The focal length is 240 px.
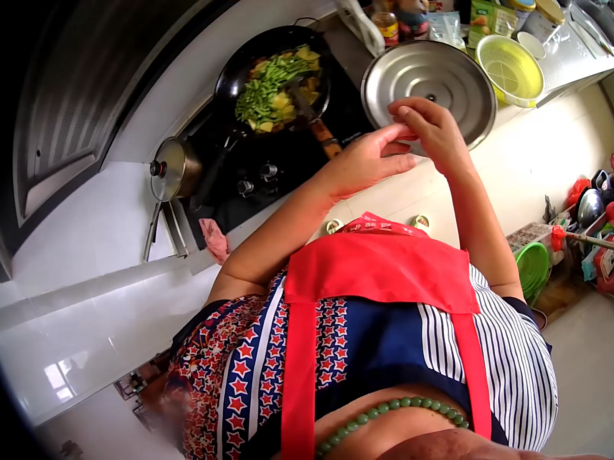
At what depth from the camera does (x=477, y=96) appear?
36.3 cm

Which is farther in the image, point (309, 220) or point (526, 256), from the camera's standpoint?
point (526, 256)

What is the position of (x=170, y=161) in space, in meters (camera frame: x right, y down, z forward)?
(-0.422, -0.203, 0.615)

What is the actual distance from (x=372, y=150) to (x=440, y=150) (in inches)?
3.34

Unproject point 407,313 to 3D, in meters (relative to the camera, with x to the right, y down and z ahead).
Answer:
(0.085, 0.073, 0.180)

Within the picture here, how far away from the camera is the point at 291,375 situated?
150 mm

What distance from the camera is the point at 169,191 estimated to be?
63.5cm

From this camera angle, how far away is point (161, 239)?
2.511ft

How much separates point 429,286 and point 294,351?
0.145 meters

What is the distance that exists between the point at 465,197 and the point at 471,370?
21.6 centimetres

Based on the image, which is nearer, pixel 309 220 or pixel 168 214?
pixel 309 220

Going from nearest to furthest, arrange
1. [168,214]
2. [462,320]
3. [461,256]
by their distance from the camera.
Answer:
[462,320] < [461,256] < [168,214]

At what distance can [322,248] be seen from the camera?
0.283 meters

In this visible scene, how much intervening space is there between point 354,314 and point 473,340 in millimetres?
111

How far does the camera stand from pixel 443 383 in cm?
11.9

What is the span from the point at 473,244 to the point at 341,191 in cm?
20.9

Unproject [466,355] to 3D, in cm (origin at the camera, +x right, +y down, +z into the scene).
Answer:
(12.3, 10.2, 13.7)

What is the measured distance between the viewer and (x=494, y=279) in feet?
0.885

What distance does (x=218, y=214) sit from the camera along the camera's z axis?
0.996 m

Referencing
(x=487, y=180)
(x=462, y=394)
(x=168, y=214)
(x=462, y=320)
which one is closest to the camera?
(x=462, y=394)

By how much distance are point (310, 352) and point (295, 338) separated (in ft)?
0.063

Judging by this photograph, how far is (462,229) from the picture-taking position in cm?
29.4

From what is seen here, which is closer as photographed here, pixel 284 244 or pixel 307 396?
pixel 307 396
